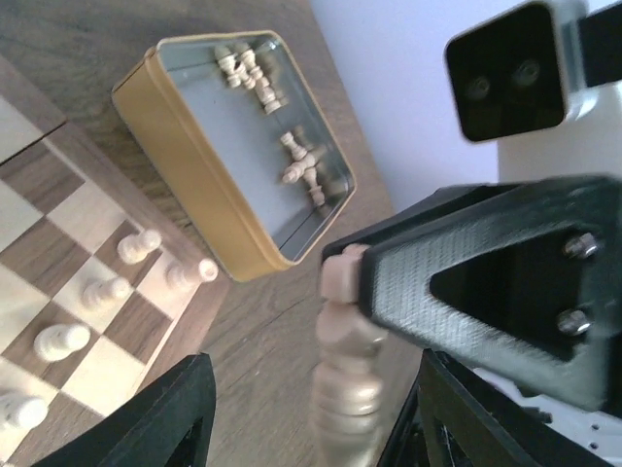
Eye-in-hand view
**Question:** Along the viewing direction, how far away is the surface at [279, 161] (centimetres)? No need to be exact.
**Answer:** 41 centimeters

**Question:** What's the distance from my viewpoint to the surface at [231, 43] (centimetres)? No need to be exact.
**Answer:** 34 centimeters

**Question:** For the log: distance between the surface at [497, 322] and the surface at [422, 280] (centimetres)? No need to be exact.
**Answer:** 5 centimeters

**Question:** The surface at [231, 43] from the surface at [491, 135], distance (centimetres)? No need to be exact.
**Answer:** 28 centimeters

**Question:** Estimate the distance between the camera and the surface at [497, 322]. Report lengths in centimetres. No need to be exact.
**Answer:** 12 centimeters

